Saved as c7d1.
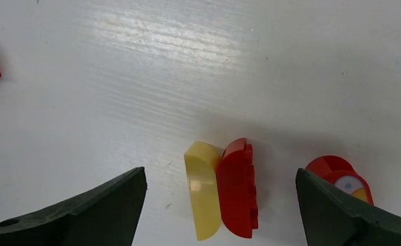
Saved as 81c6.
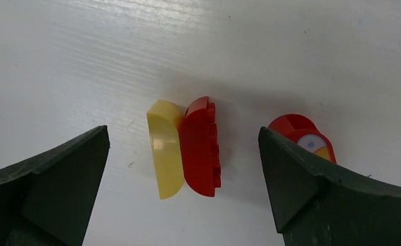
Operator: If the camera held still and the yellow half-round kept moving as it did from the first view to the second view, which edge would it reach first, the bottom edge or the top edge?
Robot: The top edge.
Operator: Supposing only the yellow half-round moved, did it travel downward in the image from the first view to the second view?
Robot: No.
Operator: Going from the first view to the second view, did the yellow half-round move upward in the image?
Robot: Yes.
